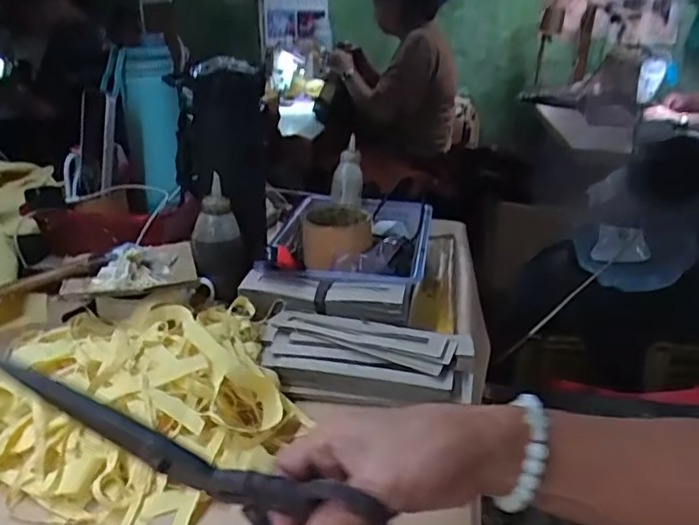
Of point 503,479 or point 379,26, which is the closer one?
point 503,479

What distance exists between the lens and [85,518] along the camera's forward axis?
0.382 metres

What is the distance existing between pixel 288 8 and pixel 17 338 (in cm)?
250.4

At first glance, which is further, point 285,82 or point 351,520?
point 285,82

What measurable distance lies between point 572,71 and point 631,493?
2235 millimetres

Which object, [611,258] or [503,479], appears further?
[611,258]

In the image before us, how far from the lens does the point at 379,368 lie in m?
0.490

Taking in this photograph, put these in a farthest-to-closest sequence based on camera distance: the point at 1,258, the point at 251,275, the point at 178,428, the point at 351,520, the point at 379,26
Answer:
the point at 379,26 > the point at 1,258 > the point at 251,275 > the point at 178,428 > the point at 351,520

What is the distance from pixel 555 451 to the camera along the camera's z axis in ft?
0.960

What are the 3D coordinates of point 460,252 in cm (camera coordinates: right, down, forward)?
(15.1, -1.3, 80.8)

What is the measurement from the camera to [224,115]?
603mm

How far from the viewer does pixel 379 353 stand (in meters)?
0.502

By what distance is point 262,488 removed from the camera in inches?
11.59

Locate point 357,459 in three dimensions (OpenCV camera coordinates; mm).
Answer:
(4, 97, 291)

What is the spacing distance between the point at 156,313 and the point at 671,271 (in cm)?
77.2

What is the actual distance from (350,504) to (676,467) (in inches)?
6.41

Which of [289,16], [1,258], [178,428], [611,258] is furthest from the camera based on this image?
[289,16]

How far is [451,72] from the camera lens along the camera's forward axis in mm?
1994

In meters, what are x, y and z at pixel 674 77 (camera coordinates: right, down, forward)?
(1.060, -0.606, 1.934)

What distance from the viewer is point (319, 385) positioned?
493 millimetres

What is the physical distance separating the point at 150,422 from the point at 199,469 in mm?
138

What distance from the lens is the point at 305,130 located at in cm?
212.5

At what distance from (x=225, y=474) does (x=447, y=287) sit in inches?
17.28
